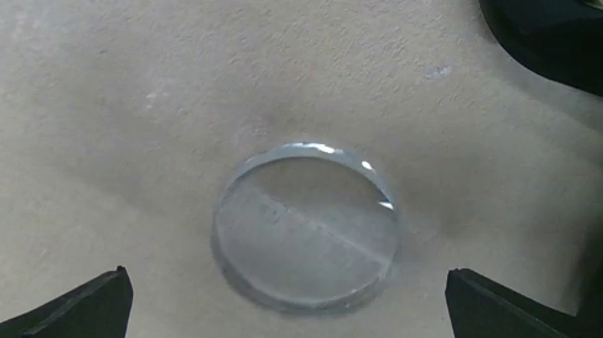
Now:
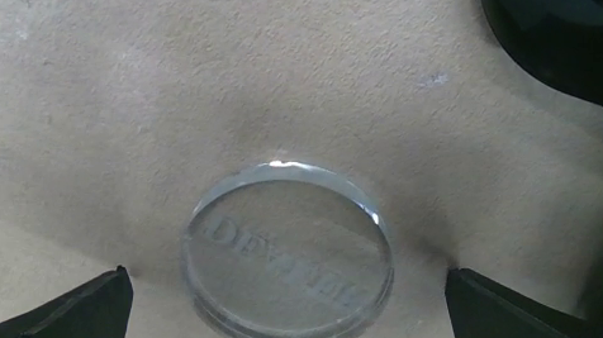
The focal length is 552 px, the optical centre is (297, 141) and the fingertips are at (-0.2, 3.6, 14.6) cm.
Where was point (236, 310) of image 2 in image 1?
[259, 279]
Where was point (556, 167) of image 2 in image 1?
[548, 151]
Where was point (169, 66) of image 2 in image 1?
[208, 56]
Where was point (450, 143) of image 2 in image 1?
[454, 128]
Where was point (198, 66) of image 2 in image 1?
[233, 56]
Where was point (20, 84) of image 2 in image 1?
[79, 70]
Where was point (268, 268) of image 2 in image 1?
[289, 239]
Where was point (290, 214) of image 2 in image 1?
[311, 189]
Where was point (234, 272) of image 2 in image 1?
[260, 243]
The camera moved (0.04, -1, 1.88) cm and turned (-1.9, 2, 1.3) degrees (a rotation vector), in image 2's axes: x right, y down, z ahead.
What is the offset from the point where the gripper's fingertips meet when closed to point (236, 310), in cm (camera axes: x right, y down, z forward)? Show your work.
In image 1: (259, 279)
Lens distortion: small
Corrected for the turn = (259, 279) rotated by (1.9, -2, -1.3) degrees = (243, 261)
Parallax in y = 261 - 310 = -49 px
Pixels from centre = 261 - 141 = 120 px
Depth = (focal length · move down - pixels from centre · move ahead) / parallax = (552 · (-1) - 120 · 1.88) / (-49) = (-552 - 225.6) / (-49) = -777.6 / (-49) = 15.9 cm
Right of the camera = (x - centre x) · depth / focal length = (236 - 297) · 15.9 / 552 = -1.8 cm
Down from the camera = (y - centre y) · depth / focal length = (310 - 141) · 15.9 / 552 = 4.9 cm
Offset = (right, down, depth) - fingertips = (-1.8, 4.9, 15.9) - (-0.2, 3.6, 14.6) = (-1.6, 1.3, 1.3) cm
Between the fingers? no
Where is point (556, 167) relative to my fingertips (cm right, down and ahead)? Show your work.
In image 1: (548, 151)
Lens distortion: small
Corrected for the turn = (548, 151) rotated by (1.9, -2, -1.3) degrees = (525, 127)
Parallax in y = 127 - 167 = -40 px
Pixels from centre = 127 - 141 = -14 px
Depth = (focal length · move down - pixels from centre · move ahead) / parallax = (552 · (-1) - (-14) · 1.88) / (-40) = (-552 - (-26.32)) / (-40) = -525.68 / (-40) = 13.1 cm
Right of the camera = (x - centre x) · depth / focal length = (556 - 297) · 13.1 / 552 = 6.1 cm
Down from the camera = (y - centre y) · depth / focal length = (167 - 141) · 13.1 / 552 = 0.6 cm
Offset = (right, down, depth) - fingertips = (6.1, 0.6, 13.1) - (-0.2, 3.6, 14.6) = (6.3, -3.0, -1.5) cm
Between the fingers? no
